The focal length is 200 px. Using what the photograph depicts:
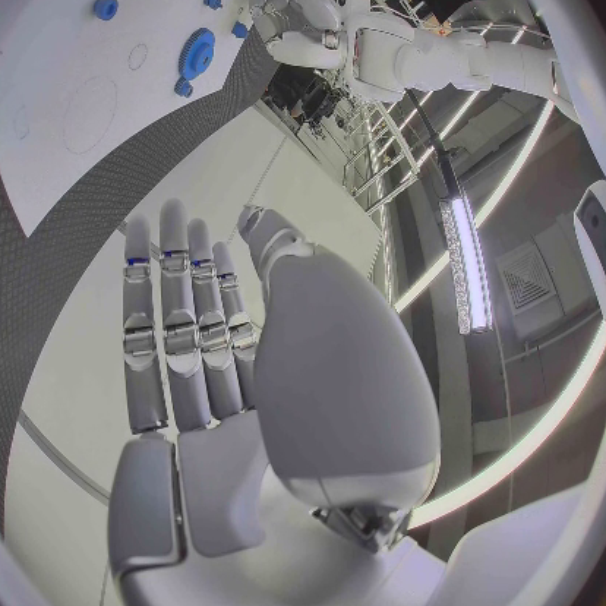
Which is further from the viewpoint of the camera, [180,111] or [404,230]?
[404,230]

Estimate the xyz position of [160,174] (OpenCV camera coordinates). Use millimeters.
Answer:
(-291, -213, 309)

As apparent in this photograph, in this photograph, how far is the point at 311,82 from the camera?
141.6cm

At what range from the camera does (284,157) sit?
1.24 metres

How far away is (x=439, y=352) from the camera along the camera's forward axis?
2176 mm

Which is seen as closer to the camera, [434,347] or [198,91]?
[198,91]

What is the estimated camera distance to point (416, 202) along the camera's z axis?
2.82 m

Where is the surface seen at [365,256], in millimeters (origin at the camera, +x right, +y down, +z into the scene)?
(512, -296, 1580)

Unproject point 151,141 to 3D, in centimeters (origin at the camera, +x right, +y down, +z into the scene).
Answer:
(-22.9, -20.1, 20.8)

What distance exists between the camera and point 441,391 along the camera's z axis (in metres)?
2.04

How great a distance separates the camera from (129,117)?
0.431 ft

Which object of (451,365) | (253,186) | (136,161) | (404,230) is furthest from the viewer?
(404,230)

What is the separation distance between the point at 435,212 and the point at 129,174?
3.35 m

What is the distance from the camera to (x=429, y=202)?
2.62m

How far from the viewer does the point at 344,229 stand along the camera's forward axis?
146.6 centimetres

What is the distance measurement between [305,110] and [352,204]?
1016 mm

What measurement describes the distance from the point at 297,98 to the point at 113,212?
6.592 ft

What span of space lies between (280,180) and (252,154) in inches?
9.53

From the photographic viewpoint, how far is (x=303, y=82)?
1.43 meters

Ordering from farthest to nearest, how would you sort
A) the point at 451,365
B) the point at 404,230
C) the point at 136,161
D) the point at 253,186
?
1. the point at 404,230
2. the point at 451,365
3. the point at 253,186
4. the point at 136,161

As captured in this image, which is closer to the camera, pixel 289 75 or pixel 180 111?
pixel 180 111

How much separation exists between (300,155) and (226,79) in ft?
3.59

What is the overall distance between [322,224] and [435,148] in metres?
0.91
